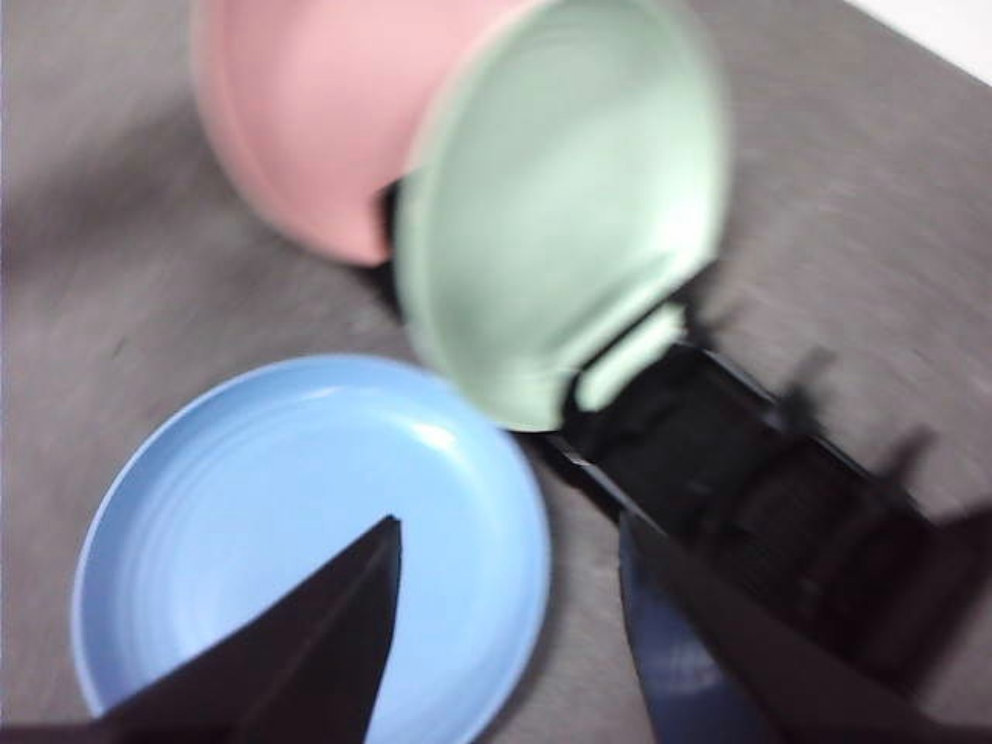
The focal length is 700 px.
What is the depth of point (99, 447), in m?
0.34
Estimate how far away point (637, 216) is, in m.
0.37
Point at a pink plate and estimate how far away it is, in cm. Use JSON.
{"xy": [315, 89], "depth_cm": 34.6}
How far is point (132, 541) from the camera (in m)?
0.31
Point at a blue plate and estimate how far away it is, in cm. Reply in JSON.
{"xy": [290, 458], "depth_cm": 34.3}
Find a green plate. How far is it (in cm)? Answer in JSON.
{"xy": [563, 202], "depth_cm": 34.2}
